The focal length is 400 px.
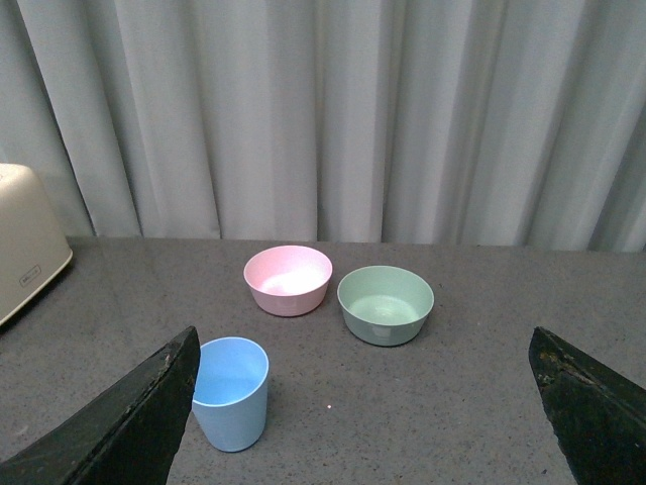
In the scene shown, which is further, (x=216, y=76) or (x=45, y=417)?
(x=216, y=76)

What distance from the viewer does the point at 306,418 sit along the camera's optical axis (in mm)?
400

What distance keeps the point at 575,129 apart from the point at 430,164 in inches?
9.22

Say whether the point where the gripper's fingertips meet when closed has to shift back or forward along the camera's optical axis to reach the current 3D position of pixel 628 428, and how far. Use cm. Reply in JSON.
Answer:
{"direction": "back", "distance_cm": 2.9}

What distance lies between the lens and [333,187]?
0.68m

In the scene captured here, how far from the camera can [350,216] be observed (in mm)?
695

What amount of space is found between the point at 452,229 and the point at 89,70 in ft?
2.07

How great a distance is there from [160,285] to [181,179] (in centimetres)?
17.6

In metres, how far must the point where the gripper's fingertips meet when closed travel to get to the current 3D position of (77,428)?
0.06

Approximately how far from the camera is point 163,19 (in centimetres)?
52.1

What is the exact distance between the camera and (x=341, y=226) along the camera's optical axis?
714 mm

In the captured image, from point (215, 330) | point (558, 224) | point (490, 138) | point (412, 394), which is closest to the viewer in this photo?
point (412, 394)

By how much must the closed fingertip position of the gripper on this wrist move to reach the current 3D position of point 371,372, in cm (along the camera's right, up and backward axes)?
(4.6, -11.8, -35.0)

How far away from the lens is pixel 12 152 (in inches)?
24.84

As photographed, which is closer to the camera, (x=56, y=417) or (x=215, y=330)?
(x=56, y=417)

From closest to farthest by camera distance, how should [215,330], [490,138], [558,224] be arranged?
1. [215,330]
2. [490,138]
3. [558,224]

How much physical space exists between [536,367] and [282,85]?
21.53 inches

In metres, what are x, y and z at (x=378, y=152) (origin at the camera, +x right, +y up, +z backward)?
(0.084, 0.148, -0.623)

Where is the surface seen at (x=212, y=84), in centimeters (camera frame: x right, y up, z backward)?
(-16.5, 24.1, -59.2)

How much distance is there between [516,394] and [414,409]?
113 millimetres

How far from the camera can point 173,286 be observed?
1.948ft

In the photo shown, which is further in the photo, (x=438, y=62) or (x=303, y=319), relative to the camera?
(x=438, y=62)

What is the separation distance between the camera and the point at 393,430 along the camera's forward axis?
1.272 feet

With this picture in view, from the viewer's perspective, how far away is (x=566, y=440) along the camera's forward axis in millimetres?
86

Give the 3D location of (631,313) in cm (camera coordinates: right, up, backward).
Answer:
(41.7, -9.0, -53.9)

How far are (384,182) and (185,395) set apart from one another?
603mm

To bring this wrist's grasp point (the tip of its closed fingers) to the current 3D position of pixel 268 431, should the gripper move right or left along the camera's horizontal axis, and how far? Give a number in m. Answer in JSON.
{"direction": "left", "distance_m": 0.061}
